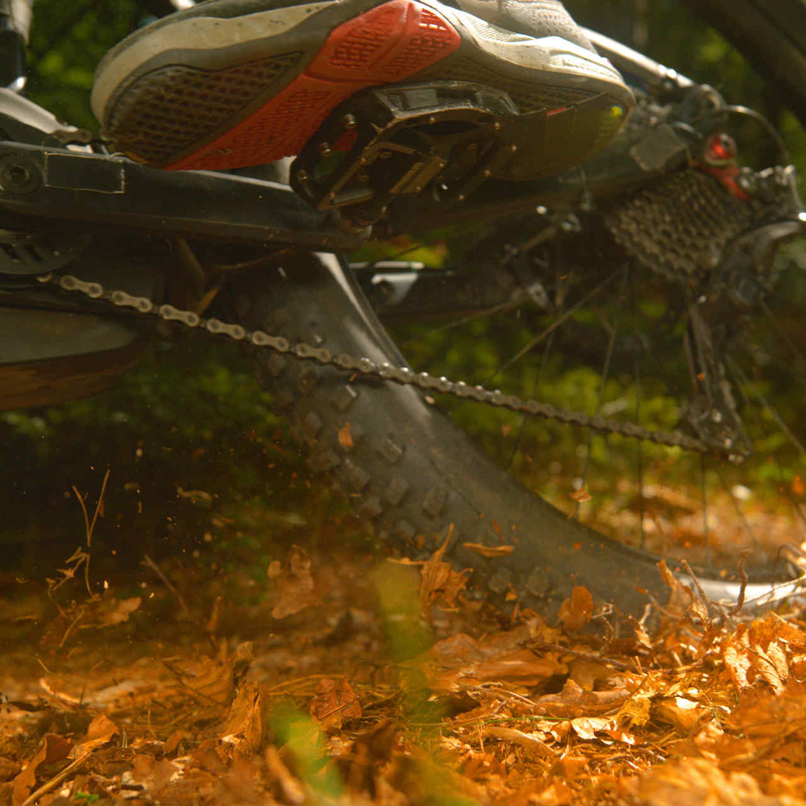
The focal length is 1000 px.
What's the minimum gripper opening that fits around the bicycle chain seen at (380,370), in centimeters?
0.6 cm
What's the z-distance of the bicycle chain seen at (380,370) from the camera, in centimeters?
58.8 cm
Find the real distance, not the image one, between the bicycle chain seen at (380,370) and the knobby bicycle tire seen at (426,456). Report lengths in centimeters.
5.8 cm
